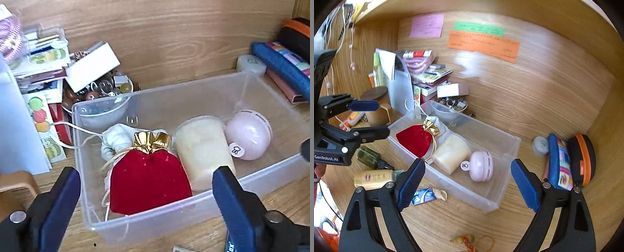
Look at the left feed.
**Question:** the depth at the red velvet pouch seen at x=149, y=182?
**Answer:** approx. 8.4 inches

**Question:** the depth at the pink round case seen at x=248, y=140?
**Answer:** approx. 10.2 inches

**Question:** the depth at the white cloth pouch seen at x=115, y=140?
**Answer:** approx. 9.7 inches

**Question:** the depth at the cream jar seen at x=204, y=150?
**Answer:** approx. 9.4 inches

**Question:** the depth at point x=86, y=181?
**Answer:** approx. 7.7 inches

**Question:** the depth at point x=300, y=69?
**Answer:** approx. 14.1 inches

